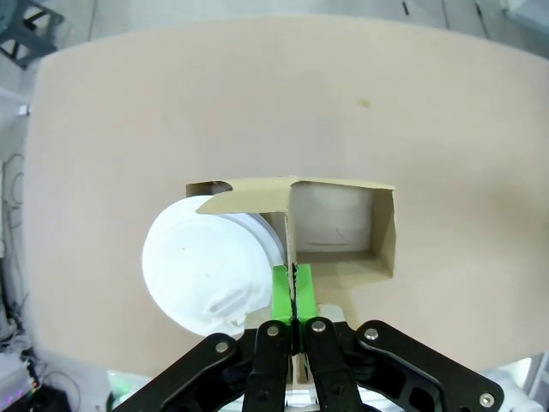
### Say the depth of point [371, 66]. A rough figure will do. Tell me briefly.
In camera coordinates, point [371, 66] has a depth of 43 centimetres.

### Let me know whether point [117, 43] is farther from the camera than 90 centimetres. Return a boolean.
false

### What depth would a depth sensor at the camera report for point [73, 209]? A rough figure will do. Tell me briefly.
The distance from the camera to point [73, 209] is 46 centimetres.

